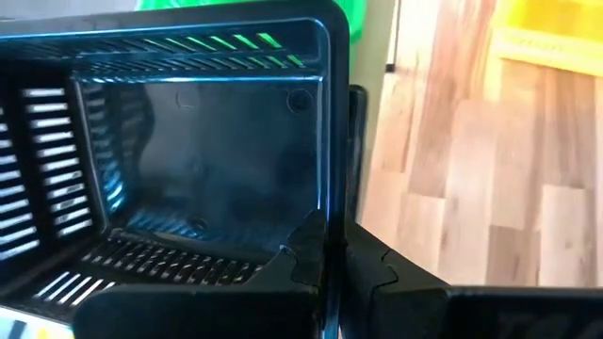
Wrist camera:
> How far off is the spot at pixel 13,146 from whoever took this picture?
(1) 6.6 in (2) 3.5 in
(1) 6.6 in
> How far is the spot at pixel 285,158 from me, looking through this camera?
(1) 3.5 in (2) 6.6 in (3) 1.8 in
(2) 6.6 in
> What's the distance to the spot at pixel 467,121 from the camera position?
(1) 23.4 in (2) 13.4 in
(2) 13.4 in
> distance camera the spot at pixel 181,88
(1) 9.9 in (2) 6.9 in
(2) 6.9 in
> What distance is there between the spot at pixel 467,121 and the spot at pixel 427,235?
(1) 5.4 in (2) 30.5 in (3) 9.6 in (4) 17.1 in
(1) 5.4 in
